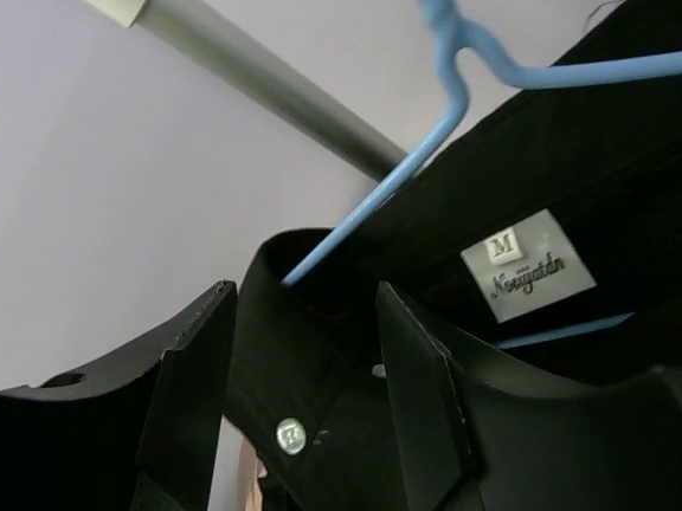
The gripper lines up with the white label by moving to the right.
Of the pale button and the hanging shirt located at 316,345, the object farther from the gripper's fingertips is the pale button.
Vertical direction of the white label from the pale button in the frame: up
